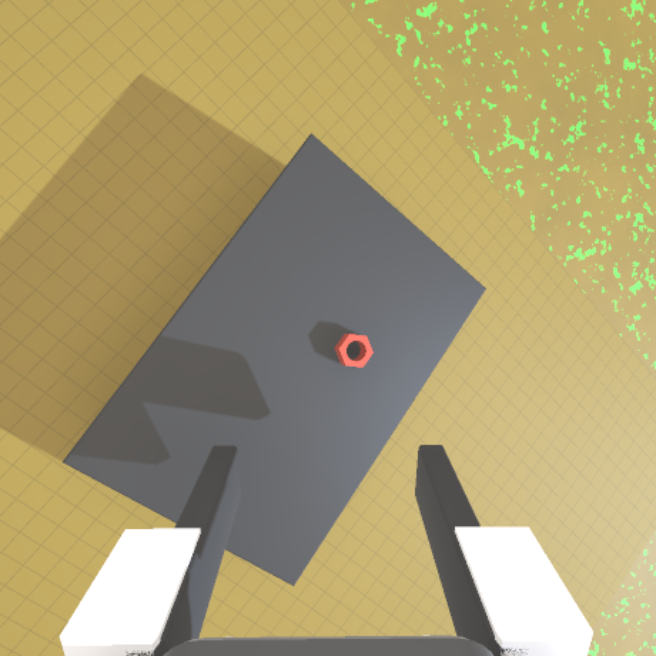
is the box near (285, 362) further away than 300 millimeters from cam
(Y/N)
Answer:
N
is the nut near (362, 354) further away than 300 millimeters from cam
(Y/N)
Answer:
N
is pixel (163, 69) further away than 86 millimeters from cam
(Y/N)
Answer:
Y
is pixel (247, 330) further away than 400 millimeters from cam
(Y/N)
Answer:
N
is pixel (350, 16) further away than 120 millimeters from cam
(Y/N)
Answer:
Y
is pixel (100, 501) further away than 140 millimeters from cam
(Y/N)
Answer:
Y
